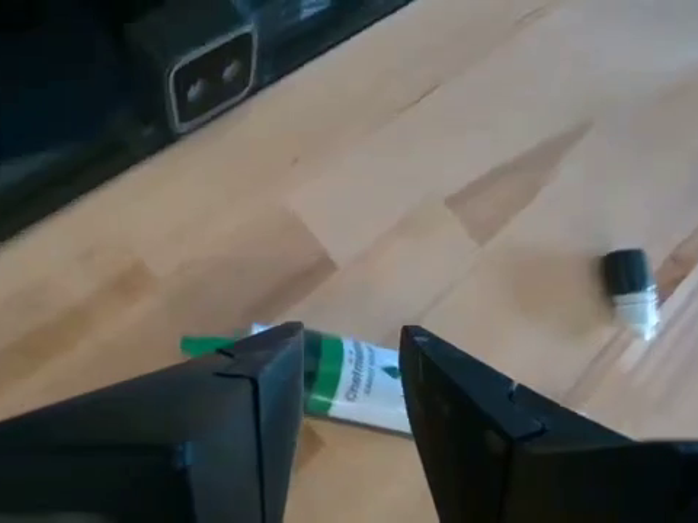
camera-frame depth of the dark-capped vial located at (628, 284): 0.257 meters
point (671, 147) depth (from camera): 0.309 meters
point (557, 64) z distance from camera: 0.295 meters
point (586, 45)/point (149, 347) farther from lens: point (586, 45)
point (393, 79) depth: 0.256 meters
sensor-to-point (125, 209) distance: 0.197 meters
